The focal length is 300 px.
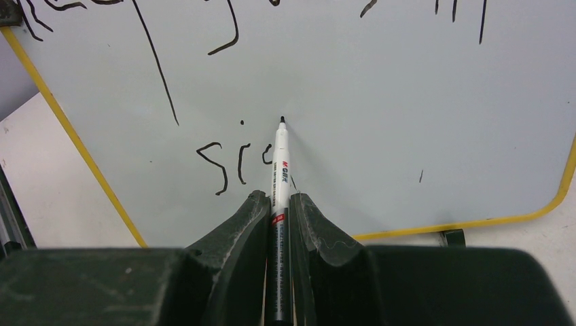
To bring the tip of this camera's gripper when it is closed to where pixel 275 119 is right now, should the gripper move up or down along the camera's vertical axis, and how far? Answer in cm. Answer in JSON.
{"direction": "up", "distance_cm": 4.7}

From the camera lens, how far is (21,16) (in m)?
0.17

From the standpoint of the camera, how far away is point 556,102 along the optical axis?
0.598 feet

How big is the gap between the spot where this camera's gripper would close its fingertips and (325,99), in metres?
0.08

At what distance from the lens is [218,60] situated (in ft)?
0.60

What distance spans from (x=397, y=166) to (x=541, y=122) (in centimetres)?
9.4

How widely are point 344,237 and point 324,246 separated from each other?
1.1 cm

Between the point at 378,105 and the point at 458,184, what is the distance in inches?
3.59

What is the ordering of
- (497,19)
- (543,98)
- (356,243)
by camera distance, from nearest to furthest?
(356,243) → (497,19) → (543,98)

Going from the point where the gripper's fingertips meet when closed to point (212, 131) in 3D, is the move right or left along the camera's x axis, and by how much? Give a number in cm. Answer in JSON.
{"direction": "left", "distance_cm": 4.9}

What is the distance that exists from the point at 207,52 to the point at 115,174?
12.7 cm

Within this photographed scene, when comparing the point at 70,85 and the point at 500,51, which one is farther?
the point at 70,85

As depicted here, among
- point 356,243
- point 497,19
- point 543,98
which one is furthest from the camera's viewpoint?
point 543,98

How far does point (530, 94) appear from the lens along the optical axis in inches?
7.12

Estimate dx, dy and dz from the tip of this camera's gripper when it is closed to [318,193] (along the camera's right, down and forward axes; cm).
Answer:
(2.9, 0.6, 8.1)

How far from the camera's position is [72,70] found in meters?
0.19

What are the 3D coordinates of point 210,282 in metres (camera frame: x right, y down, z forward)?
(-0.011, 0.018, 0.043)

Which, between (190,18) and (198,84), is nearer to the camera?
(190,18)

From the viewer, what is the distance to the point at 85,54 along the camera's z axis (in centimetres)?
18.6

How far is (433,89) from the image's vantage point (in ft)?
0.60

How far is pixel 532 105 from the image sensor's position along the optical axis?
7.26 inches

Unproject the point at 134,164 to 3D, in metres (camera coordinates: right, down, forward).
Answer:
(-0.117, 0.001, 0.226)

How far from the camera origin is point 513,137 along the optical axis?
196mm

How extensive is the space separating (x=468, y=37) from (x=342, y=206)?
0.14 m

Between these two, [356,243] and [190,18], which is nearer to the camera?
[356,243]

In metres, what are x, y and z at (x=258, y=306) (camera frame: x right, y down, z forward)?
(-0.008, 0.041, 0.084)

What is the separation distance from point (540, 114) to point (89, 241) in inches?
17.03
